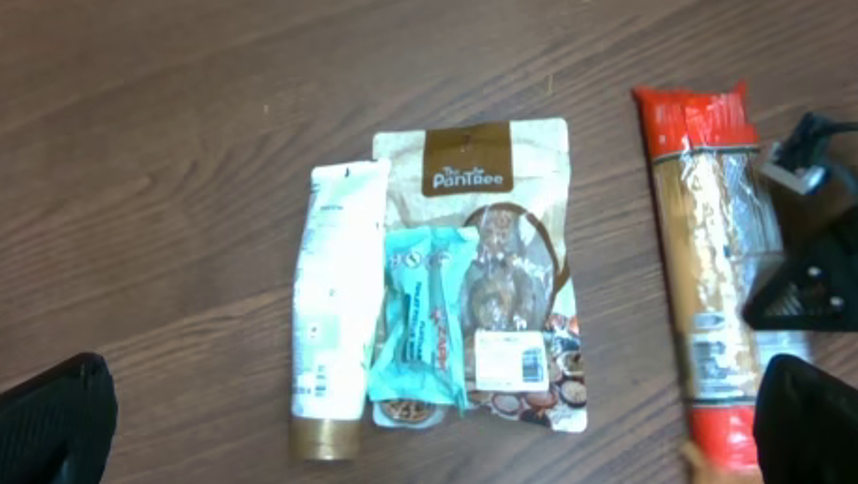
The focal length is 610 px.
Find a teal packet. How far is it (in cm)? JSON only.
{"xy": [416, 372], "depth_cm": 42.1}
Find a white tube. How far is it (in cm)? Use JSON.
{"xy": [338, 274], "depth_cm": 44.6}
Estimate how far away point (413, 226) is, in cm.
46.5
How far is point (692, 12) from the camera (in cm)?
54.4
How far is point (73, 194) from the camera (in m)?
0.501
